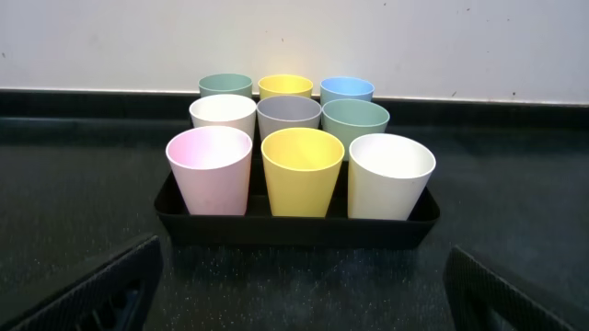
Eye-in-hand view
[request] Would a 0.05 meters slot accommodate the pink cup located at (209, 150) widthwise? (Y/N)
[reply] N.
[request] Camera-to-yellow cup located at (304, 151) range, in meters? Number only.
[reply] 0.301
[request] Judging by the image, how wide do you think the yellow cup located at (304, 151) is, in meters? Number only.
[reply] 0.063
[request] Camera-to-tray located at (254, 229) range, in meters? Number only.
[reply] 0.270
